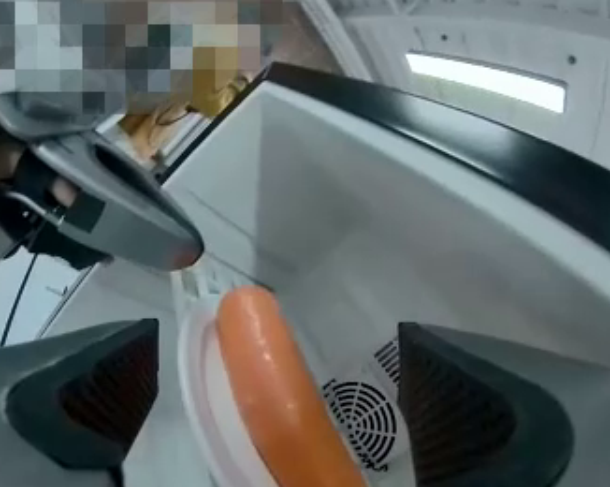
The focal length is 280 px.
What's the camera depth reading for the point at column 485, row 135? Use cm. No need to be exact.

Maybe 8 centimeters.

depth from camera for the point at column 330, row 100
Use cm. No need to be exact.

Close to 14 centimeters.

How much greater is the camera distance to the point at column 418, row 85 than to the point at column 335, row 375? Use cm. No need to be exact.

Just about 232 centimeters.

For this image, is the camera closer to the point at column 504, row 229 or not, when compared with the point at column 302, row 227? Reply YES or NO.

YES.

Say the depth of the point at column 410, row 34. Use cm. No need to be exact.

Close to 197 centimeters.

